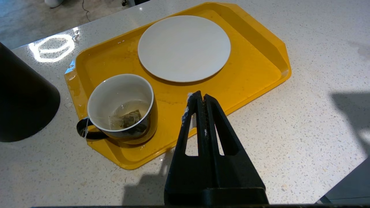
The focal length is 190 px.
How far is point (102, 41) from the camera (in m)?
0.454
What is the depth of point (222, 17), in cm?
49.2
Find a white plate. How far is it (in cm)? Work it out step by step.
Pixel: (183, 48)
Edge pixels: (137, 48), (231, 48)
Apparent size = 231 - 137 = 94 px
Actual size ≈ 20.4 cm
Depth = focal length * actual size / apparent size = 190 * 20.4 / 94 = 41.2 cm
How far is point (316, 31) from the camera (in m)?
0.463
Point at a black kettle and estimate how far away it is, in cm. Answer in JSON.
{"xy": [23, 97], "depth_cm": 29.8}
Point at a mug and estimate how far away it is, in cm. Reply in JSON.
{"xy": [121, 110], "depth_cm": 31.4}
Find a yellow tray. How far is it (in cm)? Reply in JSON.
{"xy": [254, 66], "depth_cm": 40.8}
